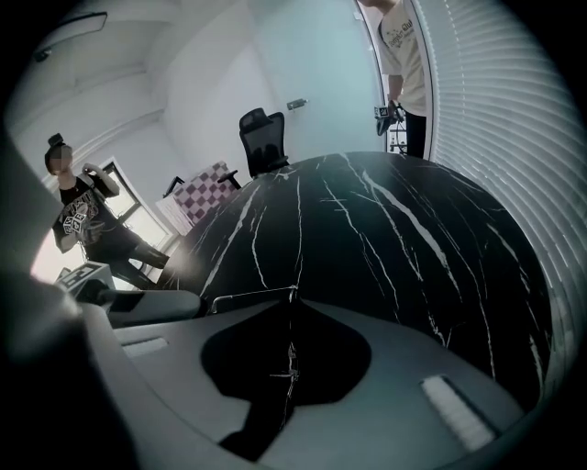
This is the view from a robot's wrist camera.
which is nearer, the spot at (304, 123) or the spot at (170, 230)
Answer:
The spot at (304, 123)
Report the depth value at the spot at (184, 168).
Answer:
2270 millimetres
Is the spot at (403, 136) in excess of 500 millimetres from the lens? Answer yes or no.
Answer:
Yes
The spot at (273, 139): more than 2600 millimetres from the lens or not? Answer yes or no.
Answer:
No
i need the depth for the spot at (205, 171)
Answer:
1138 millimetres
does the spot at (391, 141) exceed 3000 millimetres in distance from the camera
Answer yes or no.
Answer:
No
